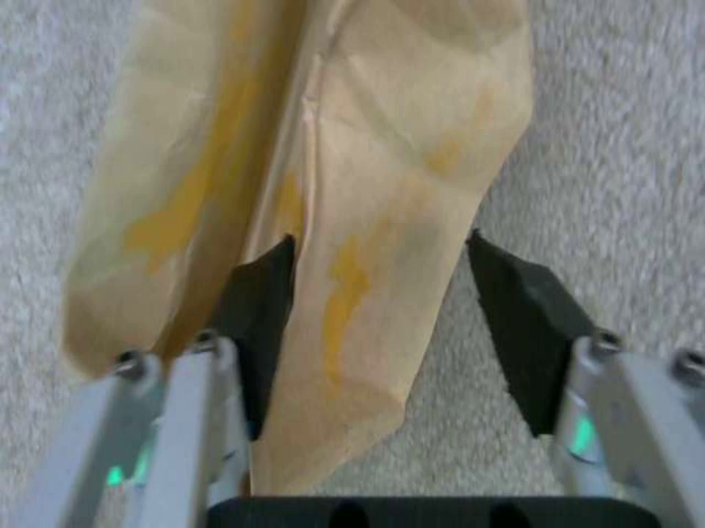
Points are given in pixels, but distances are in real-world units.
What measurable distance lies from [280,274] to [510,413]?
4.01 inches

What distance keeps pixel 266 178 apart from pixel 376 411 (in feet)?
0.31

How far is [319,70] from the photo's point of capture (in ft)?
0.50

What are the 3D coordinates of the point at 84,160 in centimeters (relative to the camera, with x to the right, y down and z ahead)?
(-15.5, -4.5, 20.4)

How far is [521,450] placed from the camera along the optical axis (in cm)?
14.2

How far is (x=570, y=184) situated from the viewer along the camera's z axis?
146mm

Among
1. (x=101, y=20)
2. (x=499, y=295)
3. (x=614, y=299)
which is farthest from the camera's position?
(x=101, y=20)

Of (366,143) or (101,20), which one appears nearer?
(366,143)

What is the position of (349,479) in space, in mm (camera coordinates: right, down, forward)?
(-2, 70, 155)

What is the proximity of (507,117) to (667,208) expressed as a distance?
6.6 centimetres

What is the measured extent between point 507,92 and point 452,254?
0.05m

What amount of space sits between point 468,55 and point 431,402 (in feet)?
0.36

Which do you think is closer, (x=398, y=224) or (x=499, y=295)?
(x=499, y=295)

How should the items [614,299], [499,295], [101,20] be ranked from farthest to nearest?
1. [101,20]
2. [614,299]
3. [499,295]

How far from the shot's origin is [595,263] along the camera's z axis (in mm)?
141

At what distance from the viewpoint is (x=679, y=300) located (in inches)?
5.27

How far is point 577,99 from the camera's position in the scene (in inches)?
5.80

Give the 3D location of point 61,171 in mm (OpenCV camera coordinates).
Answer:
(-171, -41, 208)

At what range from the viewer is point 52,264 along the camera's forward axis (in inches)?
8.03

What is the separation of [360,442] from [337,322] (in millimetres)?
40

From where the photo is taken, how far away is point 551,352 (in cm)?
8.5

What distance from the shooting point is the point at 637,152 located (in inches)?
5.54
